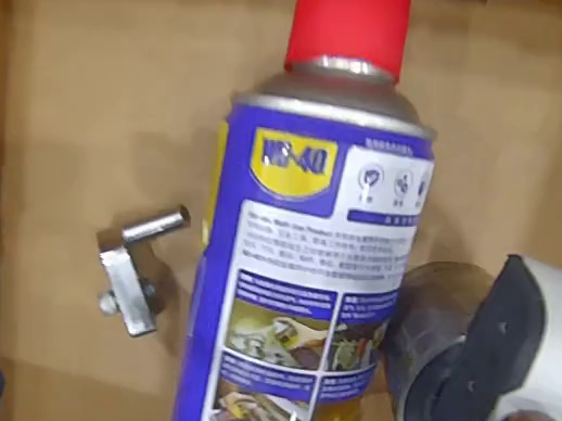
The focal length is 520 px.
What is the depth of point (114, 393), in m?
0.235
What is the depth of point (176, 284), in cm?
21.8
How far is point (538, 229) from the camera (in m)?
0.188
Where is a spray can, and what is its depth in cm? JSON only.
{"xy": [303, 301], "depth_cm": 14.4}
